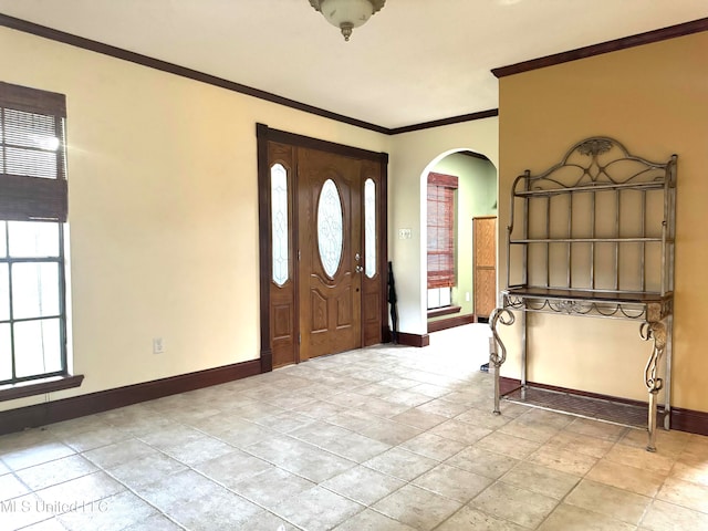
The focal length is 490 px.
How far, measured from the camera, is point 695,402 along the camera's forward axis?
126 inches

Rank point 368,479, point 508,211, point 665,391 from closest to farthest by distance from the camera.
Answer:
point 368,479
point 665,391
point 508,211

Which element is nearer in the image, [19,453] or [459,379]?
[19,453]

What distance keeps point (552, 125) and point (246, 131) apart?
259cm

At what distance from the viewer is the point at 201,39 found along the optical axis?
11.2 ft

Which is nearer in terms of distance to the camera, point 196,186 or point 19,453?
point 19,453

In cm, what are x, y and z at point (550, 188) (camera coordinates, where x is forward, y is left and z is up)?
(377, -150, 59)

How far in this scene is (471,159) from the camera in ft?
25.4

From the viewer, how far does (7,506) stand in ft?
7.56

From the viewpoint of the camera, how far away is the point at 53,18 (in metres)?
3.08

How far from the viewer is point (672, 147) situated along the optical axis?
326cm

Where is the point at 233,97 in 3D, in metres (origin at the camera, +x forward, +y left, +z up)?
(4.37, 1.06, 1.48)

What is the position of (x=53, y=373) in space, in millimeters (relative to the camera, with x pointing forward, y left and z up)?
(3408, 2074, -745)

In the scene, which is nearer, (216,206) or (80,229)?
(80,229)

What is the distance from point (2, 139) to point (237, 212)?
5.90ft

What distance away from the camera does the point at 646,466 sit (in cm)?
269

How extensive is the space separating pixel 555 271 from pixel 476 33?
5.93 feet

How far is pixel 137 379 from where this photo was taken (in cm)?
376

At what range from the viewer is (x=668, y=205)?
127 inches

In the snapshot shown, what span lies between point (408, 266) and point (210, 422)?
10.6 ft

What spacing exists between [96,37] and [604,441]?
4.24 metres

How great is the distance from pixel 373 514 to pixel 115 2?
3123mm

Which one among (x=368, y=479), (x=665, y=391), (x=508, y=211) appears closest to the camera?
(x=368, y=479)
